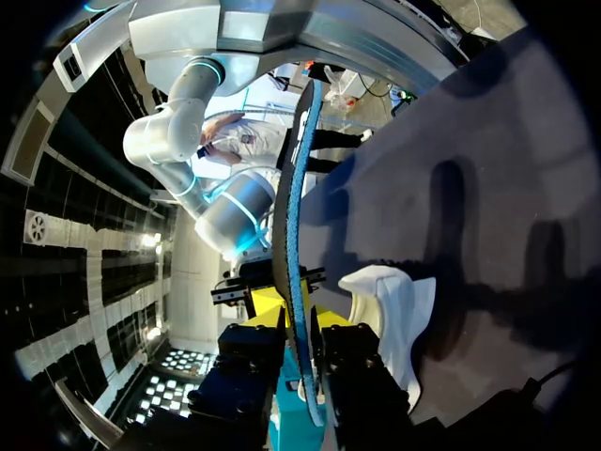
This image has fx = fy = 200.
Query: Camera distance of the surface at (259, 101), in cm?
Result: I'd estimate 271.6 centimeters.
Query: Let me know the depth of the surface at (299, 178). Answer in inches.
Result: It's about 3.9 inches away.
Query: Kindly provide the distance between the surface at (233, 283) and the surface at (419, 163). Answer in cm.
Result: They're about 31.2 centimeters apart.
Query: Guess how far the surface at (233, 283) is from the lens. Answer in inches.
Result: 8.5 inches.
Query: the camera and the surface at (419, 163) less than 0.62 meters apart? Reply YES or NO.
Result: YES.
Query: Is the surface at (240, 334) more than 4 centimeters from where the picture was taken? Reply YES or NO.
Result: YES.
